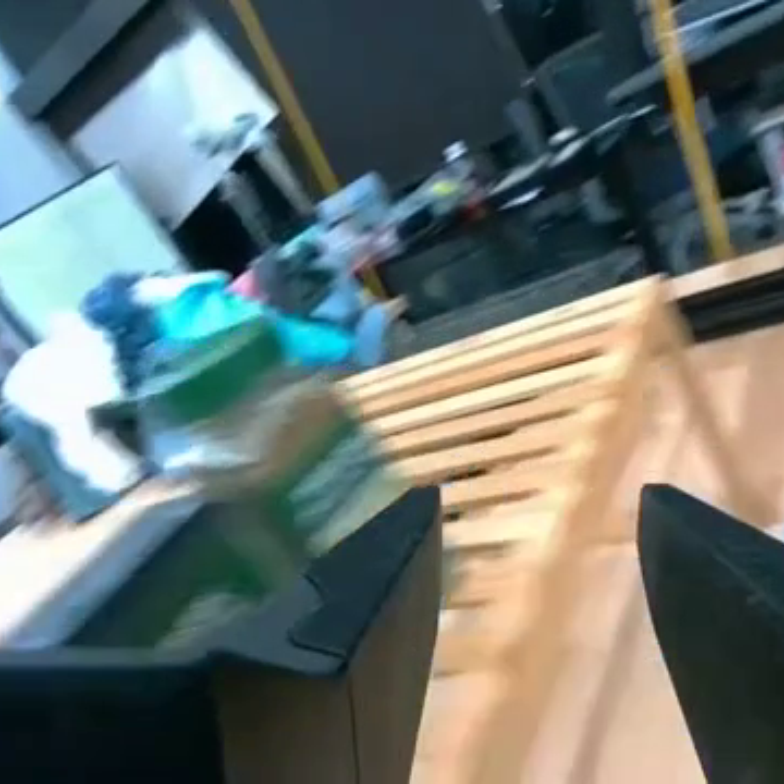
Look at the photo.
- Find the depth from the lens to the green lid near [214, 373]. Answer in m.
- About 0.201m
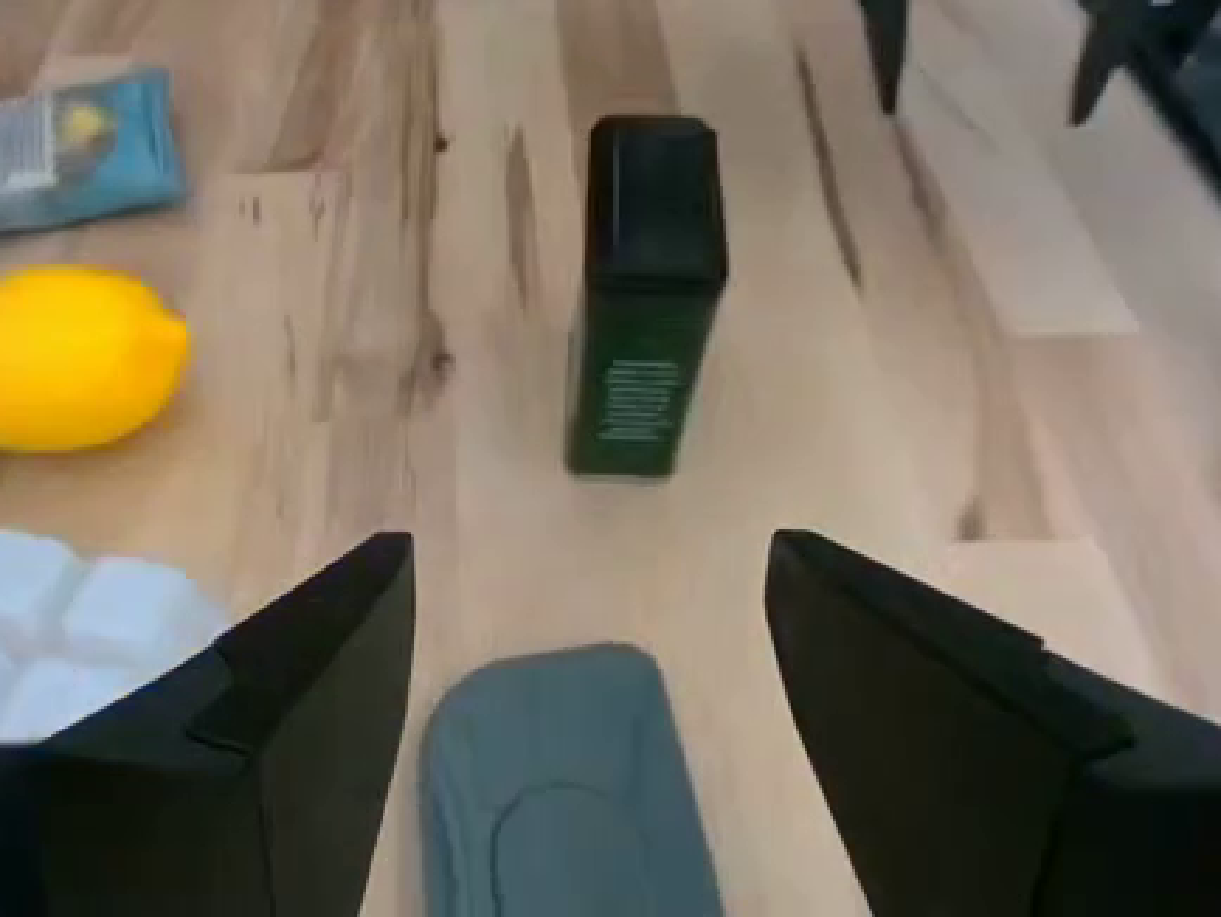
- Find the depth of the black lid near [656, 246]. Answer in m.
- About 0.207m
